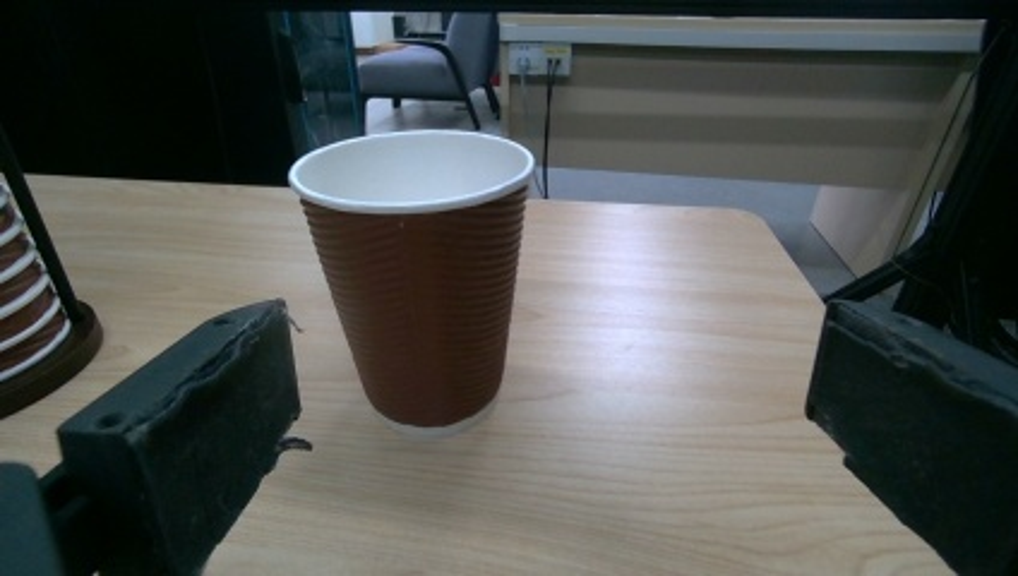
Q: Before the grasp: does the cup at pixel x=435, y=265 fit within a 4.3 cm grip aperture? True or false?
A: false
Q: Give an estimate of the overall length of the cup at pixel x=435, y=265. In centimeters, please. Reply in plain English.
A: The longest measurement of the cup at pixel x=435, y=265 is around 12.3 cm.
